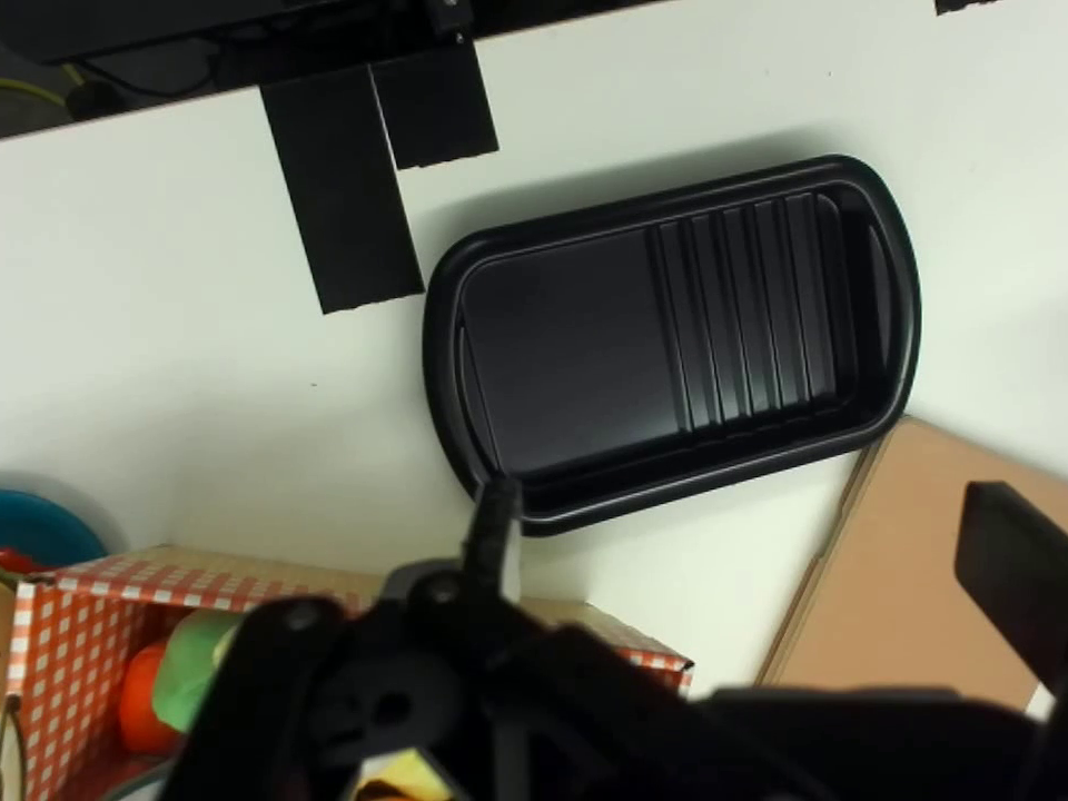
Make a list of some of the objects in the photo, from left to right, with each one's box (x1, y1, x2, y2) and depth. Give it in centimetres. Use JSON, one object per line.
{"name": "red checkered box", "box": [7, 546, 692, 801], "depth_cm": 32.8}
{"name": "red toy tomato", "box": [119, 641, 181, 756], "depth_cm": 35.8}
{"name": "black baking tray", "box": [423, 157, 920, 535], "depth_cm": 42.4}

